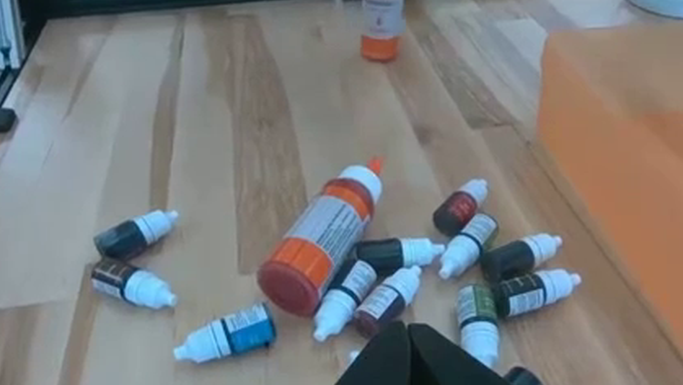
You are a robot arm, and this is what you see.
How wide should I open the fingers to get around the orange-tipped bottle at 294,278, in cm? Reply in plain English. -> The true width of the orange-tipped bottle at 294,278 is 3.3 centimetres.
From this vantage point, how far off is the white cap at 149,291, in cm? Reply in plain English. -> The estimated depth of the white cap at 149,291 from the camera is 27.3 centimetres.
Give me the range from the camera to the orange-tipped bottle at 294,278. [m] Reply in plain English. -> Measured from the camera, the orange-tipped bottle at 294,278 is 0.260 metres away.
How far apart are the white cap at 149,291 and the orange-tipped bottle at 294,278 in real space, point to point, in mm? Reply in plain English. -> The real-world distance between the white cap at 149,291 and the orange-tipped bottle at 294,278 is approximately 78 millimetres.
